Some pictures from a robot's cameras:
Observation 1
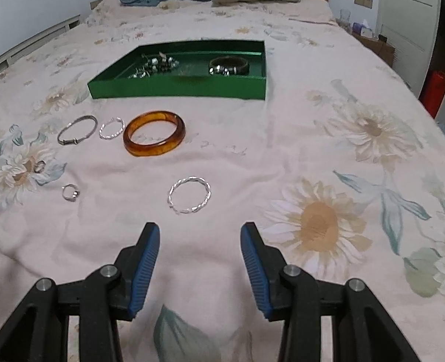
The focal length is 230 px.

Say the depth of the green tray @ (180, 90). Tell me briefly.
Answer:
About 30.9 centimeters from the camera.
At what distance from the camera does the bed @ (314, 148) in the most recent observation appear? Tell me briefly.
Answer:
Somewhere near 23.5 centimeters.
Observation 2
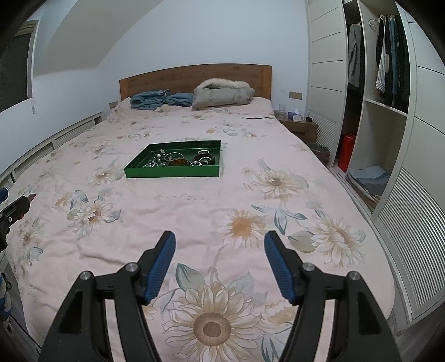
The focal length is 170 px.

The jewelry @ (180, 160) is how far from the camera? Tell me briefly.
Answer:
Somewhere near 54.7 centimeters.
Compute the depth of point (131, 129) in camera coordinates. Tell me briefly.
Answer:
About 103.7 centimeters.
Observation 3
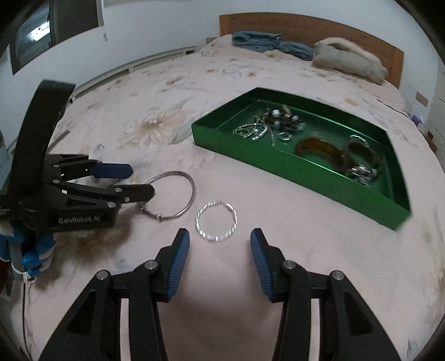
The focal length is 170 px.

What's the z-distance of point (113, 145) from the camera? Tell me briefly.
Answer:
Roughly 25.5 centimeters.
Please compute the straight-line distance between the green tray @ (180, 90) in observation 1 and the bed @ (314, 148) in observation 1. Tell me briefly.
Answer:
roughly 20.2 centimeters
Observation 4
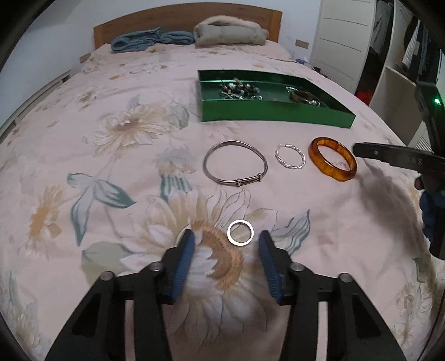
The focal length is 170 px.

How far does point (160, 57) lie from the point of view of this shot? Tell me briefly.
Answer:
Depth: 67.6 centimeters.
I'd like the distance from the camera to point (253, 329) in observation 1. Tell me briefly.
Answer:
Around 12.8 centimeters.
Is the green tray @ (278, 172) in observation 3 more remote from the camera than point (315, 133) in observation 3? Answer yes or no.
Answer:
no
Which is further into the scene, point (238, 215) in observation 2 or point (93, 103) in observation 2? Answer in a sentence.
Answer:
Point (93, 103) in observation 2 is deeper.
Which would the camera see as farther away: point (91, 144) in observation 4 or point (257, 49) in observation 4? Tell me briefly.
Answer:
Looks like point (257, 49) in observation 4.
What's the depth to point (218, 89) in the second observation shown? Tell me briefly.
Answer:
Around 133.8 centimeters.
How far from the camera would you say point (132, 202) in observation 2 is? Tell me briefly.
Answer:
Looks like 38.8 centimeters.
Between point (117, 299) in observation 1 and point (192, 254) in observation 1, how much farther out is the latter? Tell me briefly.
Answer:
Approximately 10.5 centimeters.
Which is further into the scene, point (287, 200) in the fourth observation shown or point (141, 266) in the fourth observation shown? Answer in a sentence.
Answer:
Point (287, 200) in the fourth observation shown is the farther one.
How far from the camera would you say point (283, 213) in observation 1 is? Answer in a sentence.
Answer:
It's roughly 18.4 centimeters from the lens.
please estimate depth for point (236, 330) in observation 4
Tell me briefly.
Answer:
Estimated at 8.4 centimeters.
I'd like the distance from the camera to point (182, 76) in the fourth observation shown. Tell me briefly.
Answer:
37.5 centimeters from the camera.
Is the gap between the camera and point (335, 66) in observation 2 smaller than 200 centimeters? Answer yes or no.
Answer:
yes
